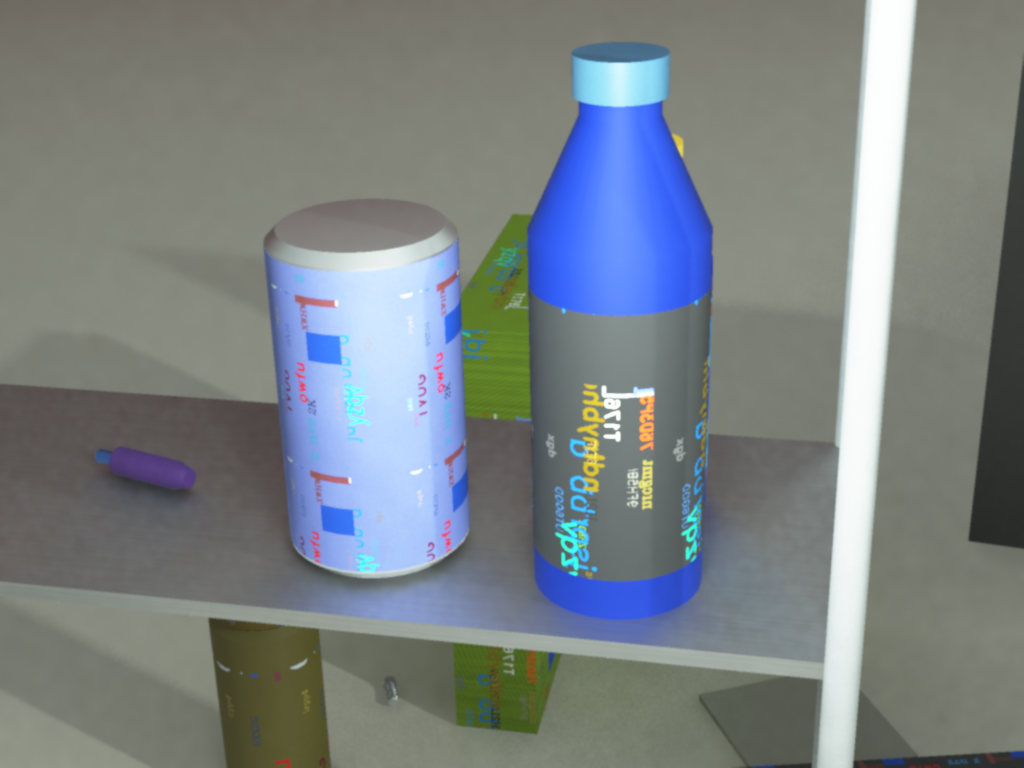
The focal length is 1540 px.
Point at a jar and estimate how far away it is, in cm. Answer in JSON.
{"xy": [270, 694], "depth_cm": 86.6}
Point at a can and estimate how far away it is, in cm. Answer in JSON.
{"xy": [370, 384], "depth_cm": 51.0}
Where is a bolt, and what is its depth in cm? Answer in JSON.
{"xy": [390, 689], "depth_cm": 100.7}
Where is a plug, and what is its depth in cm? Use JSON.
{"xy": [147, 467], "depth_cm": 60.8}
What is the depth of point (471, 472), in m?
0.62
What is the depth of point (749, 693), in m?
1.00
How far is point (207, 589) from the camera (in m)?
0.54
